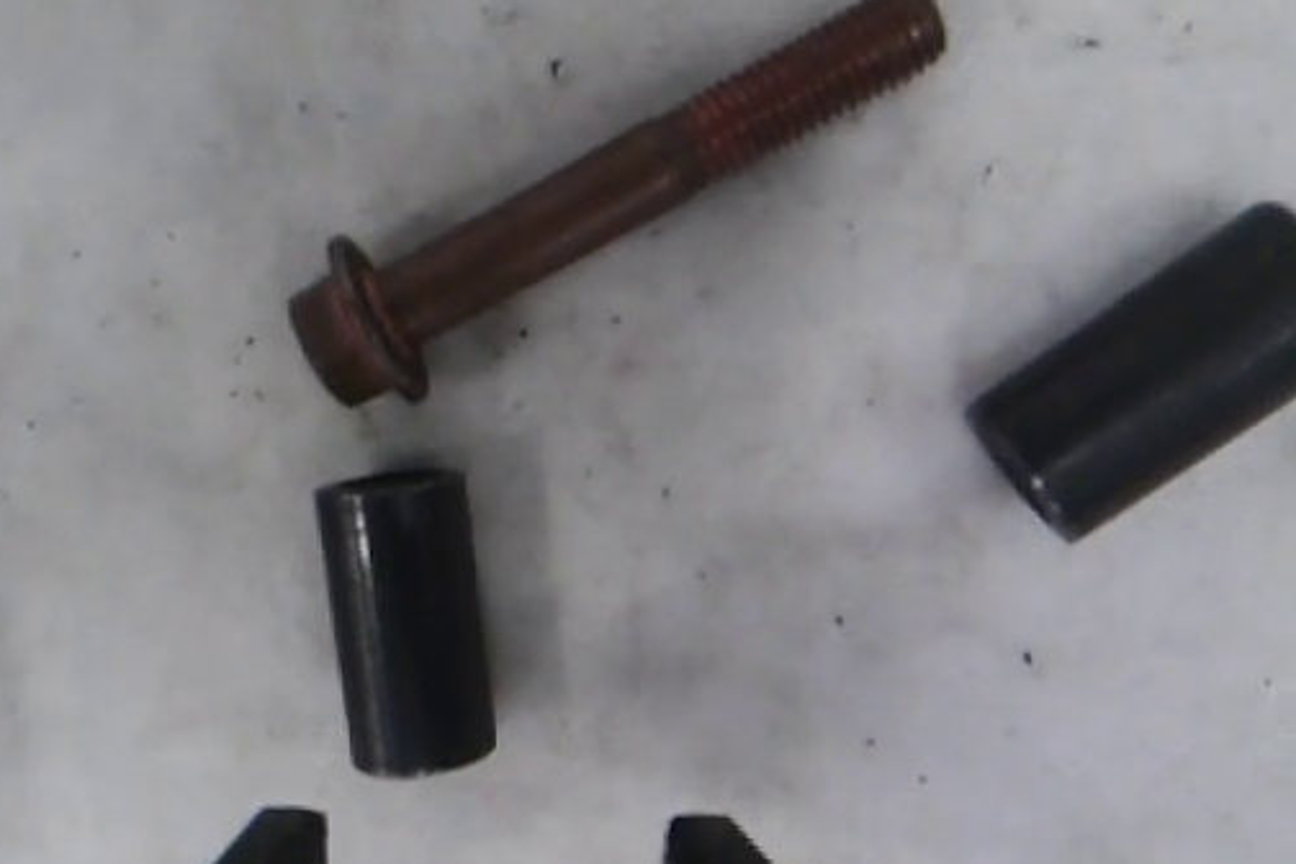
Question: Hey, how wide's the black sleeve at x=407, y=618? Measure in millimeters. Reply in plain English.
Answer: The span of the black sleeve at x=407, y=618 from edge to edge is 17 millimeters.

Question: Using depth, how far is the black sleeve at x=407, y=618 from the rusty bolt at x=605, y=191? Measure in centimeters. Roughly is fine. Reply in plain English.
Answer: The real-world distance between the black sleeve at x=407, y=618 and the rusty bolt at x=605, y=191 is approximately 5 centimeters.

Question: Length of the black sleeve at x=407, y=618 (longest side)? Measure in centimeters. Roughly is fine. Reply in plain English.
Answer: The real-world length of the black sleeve at x=407, y=618 comes to approximately 3 centimeters.

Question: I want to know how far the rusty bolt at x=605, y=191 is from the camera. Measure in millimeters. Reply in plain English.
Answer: The rusty bolt at x=605, y=191 lies at roughly 136 millimeters from the camera.

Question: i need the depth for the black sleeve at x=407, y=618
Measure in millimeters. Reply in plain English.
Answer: From the lens, the black sleeve at x=407, y=618 is about 143 millimeters away.

